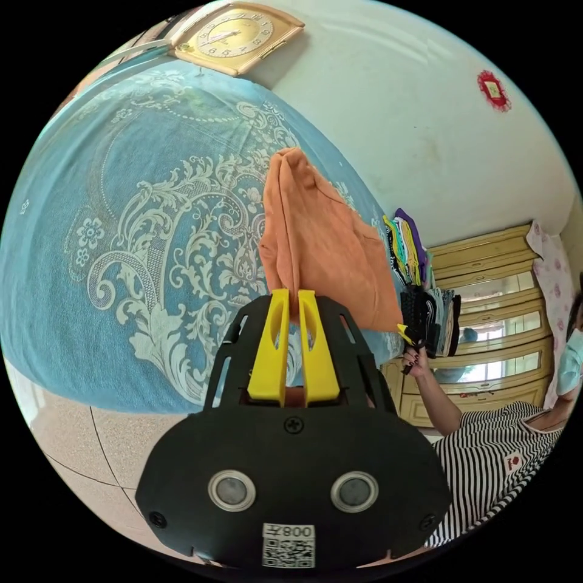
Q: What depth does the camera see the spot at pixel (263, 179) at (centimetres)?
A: 36.3cm
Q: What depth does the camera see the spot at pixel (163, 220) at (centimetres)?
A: 20.2cm
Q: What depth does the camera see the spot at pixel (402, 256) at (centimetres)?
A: 107.0cm
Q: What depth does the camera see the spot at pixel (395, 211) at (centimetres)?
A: 127.1cm
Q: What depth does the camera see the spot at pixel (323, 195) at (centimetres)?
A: 47.4cm
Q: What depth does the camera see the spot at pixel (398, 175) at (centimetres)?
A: 90.8cm
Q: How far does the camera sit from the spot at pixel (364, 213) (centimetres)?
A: 85.3cm
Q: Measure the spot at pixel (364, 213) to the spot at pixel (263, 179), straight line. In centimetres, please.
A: 71.0cm
